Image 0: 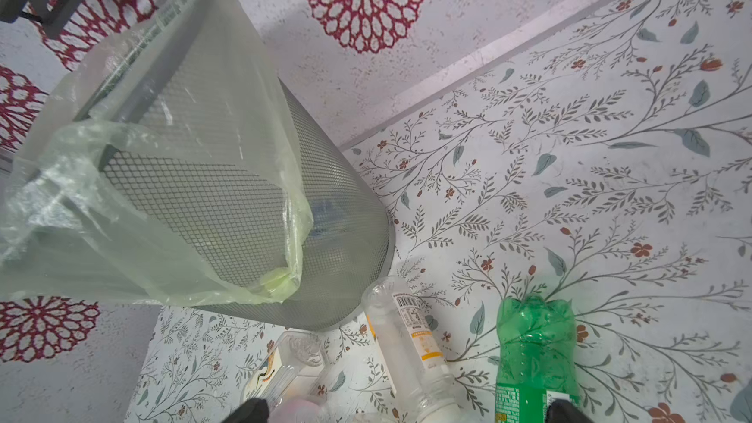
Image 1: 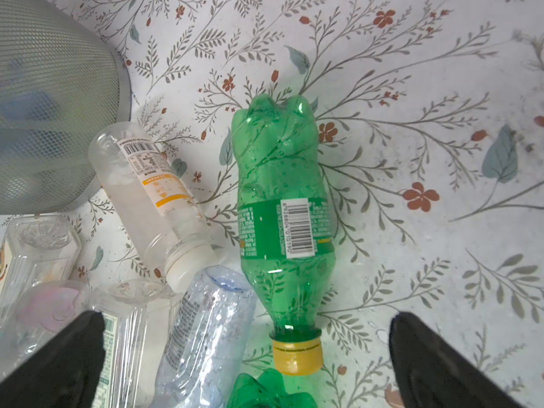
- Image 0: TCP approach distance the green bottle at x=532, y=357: 99 mm.
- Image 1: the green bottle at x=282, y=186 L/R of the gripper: Right.
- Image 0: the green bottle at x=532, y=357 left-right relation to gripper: Right.
